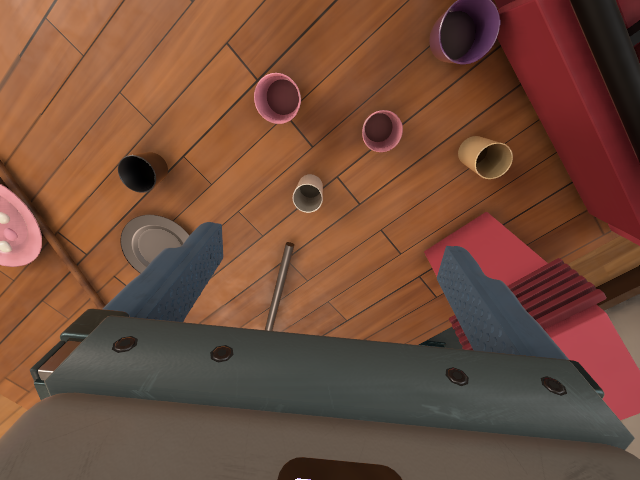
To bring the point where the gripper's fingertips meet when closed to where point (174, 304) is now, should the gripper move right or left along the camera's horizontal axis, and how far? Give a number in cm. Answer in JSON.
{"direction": "left", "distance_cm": 5.7}

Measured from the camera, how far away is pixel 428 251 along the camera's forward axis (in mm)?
554

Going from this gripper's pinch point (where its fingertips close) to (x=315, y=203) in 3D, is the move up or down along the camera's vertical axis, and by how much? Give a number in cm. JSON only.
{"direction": "up", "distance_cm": 6.3}

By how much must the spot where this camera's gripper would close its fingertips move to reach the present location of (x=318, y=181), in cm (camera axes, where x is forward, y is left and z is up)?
(33.0, 0.8, 9.6)

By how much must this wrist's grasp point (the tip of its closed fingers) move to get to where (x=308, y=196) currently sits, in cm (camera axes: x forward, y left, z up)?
(36.4, 2.5, 7.7)

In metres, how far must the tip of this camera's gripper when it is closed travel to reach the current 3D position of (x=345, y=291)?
0.457

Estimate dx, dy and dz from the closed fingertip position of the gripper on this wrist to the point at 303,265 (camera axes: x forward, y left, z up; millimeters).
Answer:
(424, 36, -41)

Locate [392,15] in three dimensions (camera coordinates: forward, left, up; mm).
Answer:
(417, -94, 291)

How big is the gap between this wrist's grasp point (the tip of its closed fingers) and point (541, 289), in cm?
29.8

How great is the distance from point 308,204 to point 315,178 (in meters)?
0.041

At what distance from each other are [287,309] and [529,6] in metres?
0.556

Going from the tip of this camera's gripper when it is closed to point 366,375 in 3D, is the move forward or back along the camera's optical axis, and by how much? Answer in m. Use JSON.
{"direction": "back", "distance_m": 0.097}

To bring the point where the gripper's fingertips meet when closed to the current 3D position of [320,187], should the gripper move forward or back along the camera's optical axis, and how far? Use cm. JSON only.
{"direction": "forward", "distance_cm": 31.4}

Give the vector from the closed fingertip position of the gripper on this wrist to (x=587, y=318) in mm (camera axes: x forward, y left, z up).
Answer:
(138, -245, -68)

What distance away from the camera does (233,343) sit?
7.1 centimetres

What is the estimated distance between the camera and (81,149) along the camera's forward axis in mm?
510

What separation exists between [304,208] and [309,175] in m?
0.058

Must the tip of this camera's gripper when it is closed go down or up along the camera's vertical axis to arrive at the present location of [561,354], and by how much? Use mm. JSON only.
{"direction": "down", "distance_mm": 28}

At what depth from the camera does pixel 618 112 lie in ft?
1.100

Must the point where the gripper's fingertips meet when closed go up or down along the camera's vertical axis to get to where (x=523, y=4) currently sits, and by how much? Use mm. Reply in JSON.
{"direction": "up", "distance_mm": 246}
